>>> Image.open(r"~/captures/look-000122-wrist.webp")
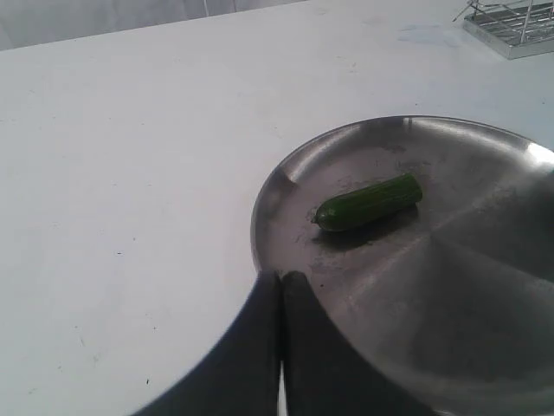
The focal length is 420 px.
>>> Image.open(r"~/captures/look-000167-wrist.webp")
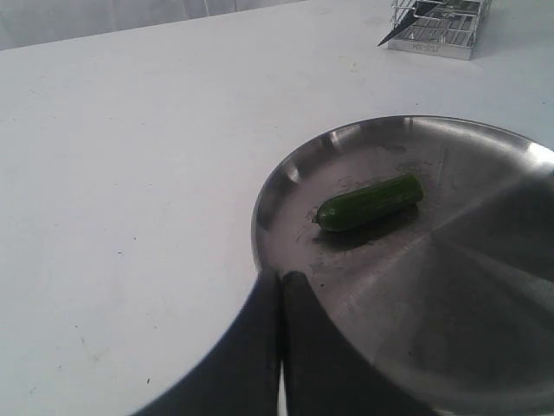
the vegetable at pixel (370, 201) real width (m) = 0.03
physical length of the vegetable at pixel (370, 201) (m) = 0.09
